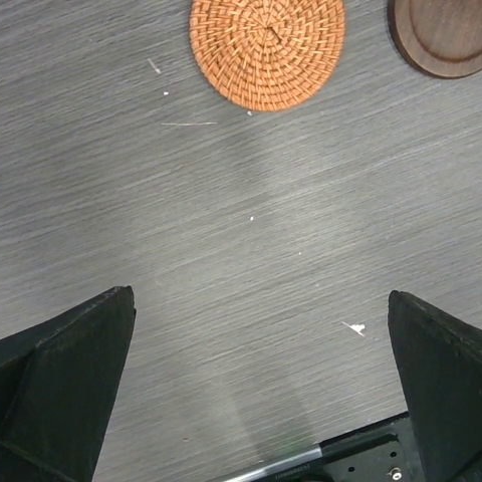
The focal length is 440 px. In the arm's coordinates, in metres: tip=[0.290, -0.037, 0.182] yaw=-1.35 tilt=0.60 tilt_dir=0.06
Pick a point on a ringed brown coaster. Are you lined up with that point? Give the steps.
Ringed brown coaster: at (265, 42)
Going straight down, the gripper lands at: (238, 204)
Error right in the image ≈ 0.020 m
Error up in the image ≈ 0.105 m
Image right, in the arm's axes = (cos(yaw), sin(yaw)) = (cos(-1.35), sin(-1.35)) = (0.219, -0.976)
Image up, in the arm's axes = (-sin(yaw), cos(yaw)) = (0.976, 0.219)
Move = error right × image right + error up × image up = 0.020 × (0.219, -0.976) + 0.105 × (0.976, 0.219) = (0.107, 0.003) m
Goal = tip + move = (0.290, -0.037) + (0.107, 0.003) = (0.397, -0.034) m
Distance to move = √(0.107² + 0.003²) = 0.107 m
Lined up (within 0.02 m)? 0.107 ≥ 0.02, so no
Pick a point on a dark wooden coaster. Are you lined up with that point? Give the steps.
Dark wooden coaster: at (452, 34)
Going straight down, the gripper lands at: (238, 204)
Error right in the image ≈ 0.142 m
Error up in the image ≈ 0.112 m
Image right, in the arm's axes = (cos(yaw), sin(yaw)) = (cos(-1.35), sin(-1.35)) = (0.219, -0.976)
Image up, in the arm's axes = (-sin(yaw), cos(yaw)) = (0.976, 0.219)
Move = error right × image right + error up × image up = 0.142 × (0.219, -0.976) + 0.112 × (0.976, 0.219) = (0.140, -0.114) m
Goal = tip + move = (0.290, -0.037) + (0.140, -0.114) = (0.430, -0.151) m
Distance to move = √(0.140² + (-0.114)²) = 0.181 m
Lined up (within 0.02 m)? 0.181 ≥ 0.02, so no
